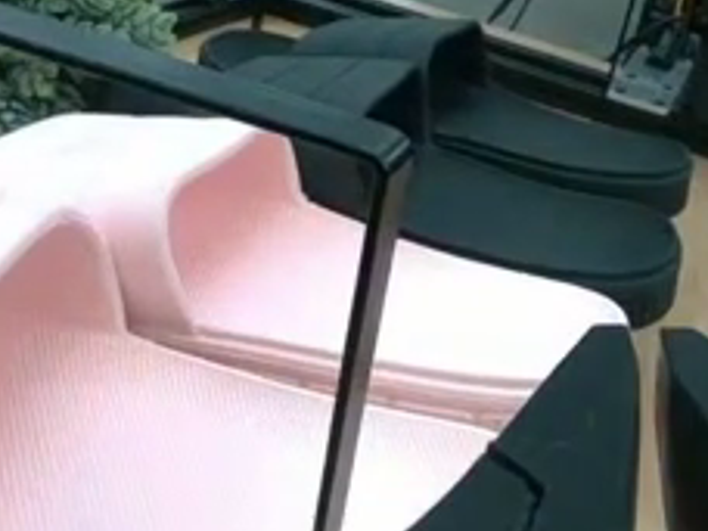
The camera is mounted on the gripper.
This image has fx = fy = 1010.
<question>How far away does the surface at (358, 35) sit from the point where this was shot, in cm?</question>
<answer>46.6cm</answer>
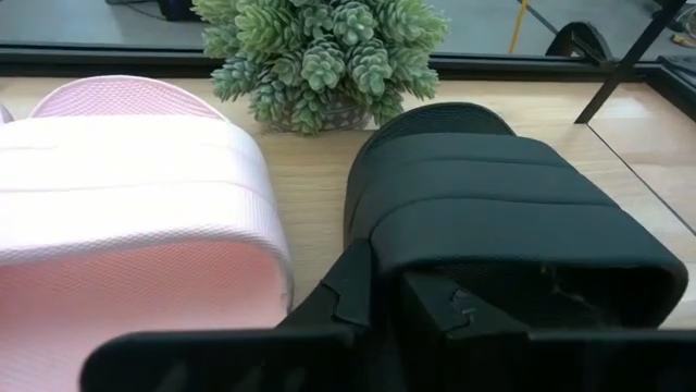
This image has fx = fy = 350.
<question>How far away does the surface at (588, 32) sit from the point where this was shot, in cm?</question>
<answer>37.5cm</answer>
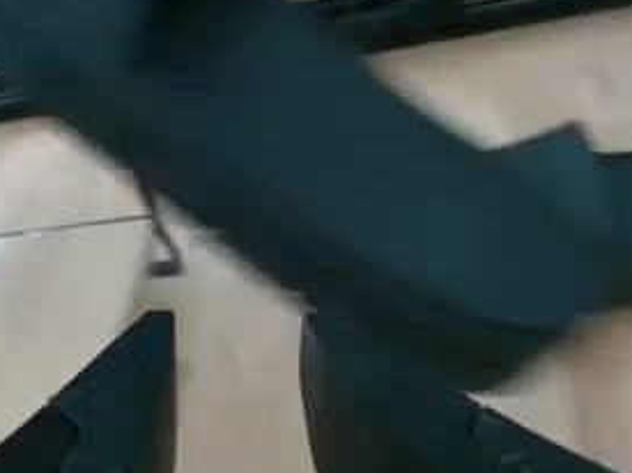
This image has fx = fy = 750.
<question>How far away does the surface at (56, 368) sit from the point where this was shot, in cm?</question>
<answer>37.4cm</answer>
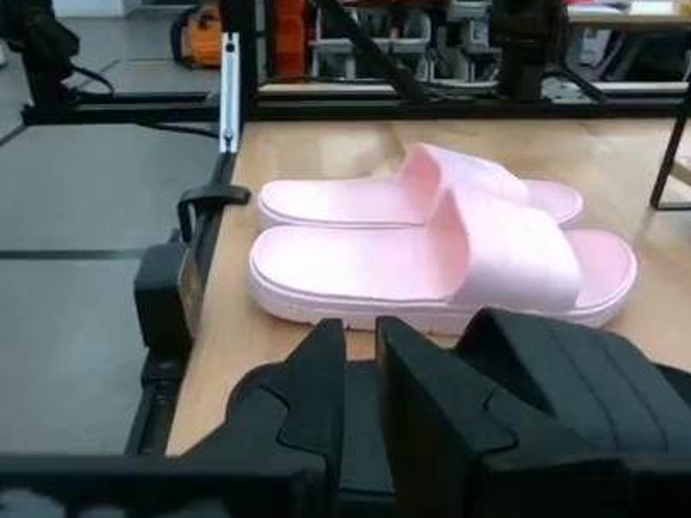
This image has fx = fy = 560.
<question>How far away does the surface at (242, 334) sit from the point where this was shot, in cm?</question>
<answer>33.7cm</answer>
